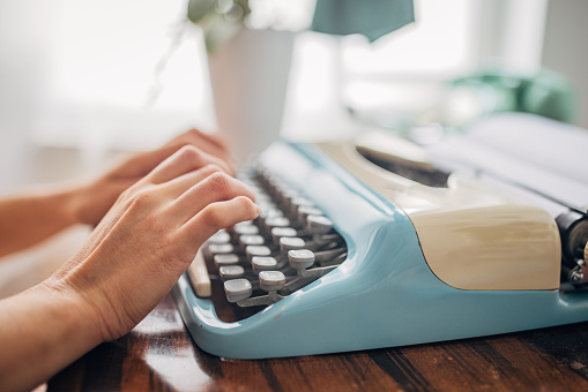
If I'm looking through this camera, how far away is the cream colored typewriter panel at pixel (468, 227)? Estimated at 45.9 cm.
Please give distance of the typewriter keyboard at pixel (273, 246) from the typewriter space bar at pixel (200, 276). I get 5.4 cm.
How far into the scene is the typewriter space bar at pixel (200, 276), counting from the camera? It's roughly 48.7 cm from the lens.
